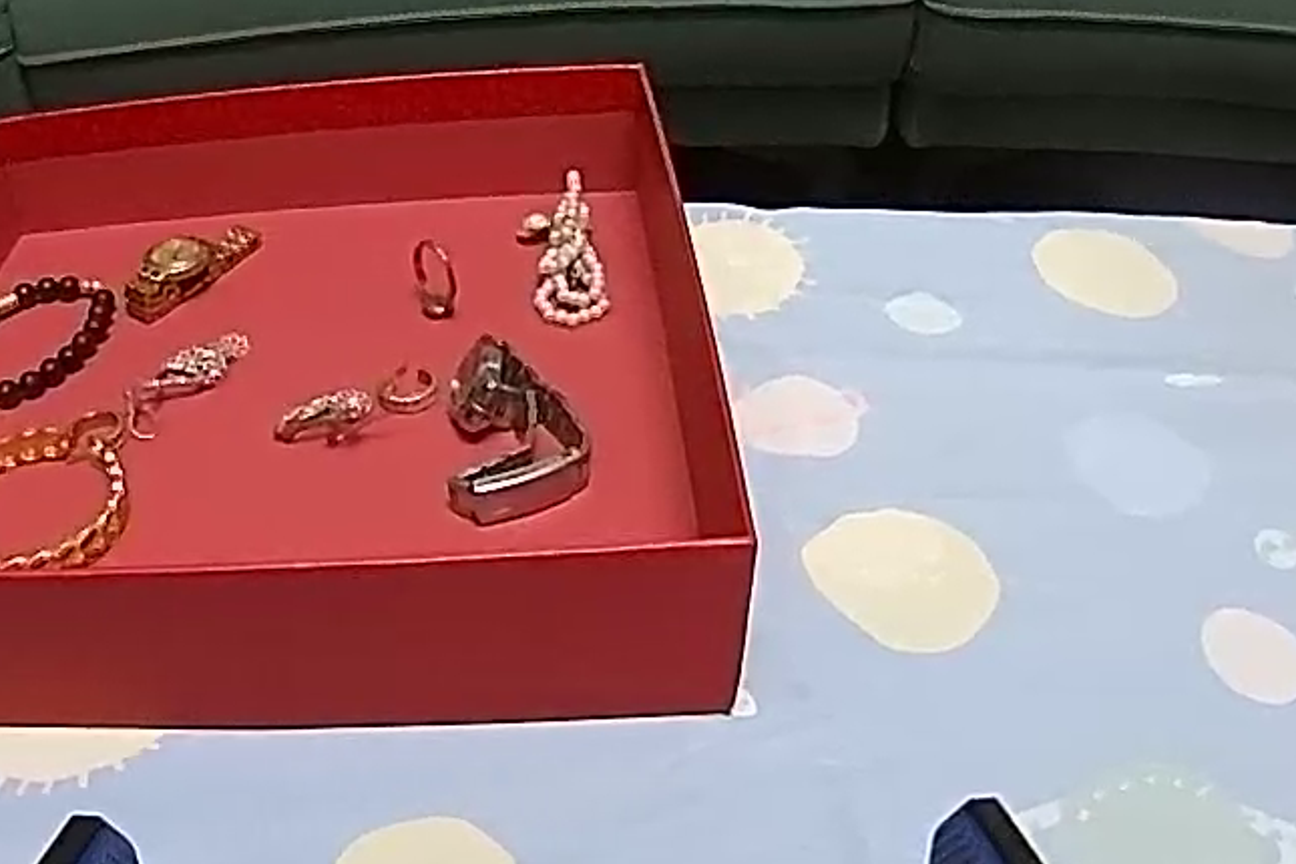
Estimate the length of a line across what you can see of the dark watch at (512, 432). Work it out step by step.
Real span ≈ 3.6 cm
Opposite edges: (457, 432), (585, 432)
Span in the image = 585 − 457 = 128 px
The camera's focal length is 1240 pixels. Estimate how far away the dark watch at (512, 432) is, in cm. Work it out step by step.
Depth = focal length × real span / span in the image = 1240 × 3.6 / 128 = 34.9 cm
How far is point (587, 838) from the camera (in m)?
0.235
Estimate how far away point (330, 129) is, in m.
0.417
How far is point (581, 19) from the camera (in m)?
0.854
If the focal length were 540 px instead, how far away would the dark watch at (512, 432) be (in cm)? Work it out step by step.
Depth = focal length × real span / span in the image = 540 × 3.6 / 128 = 15.2 cm
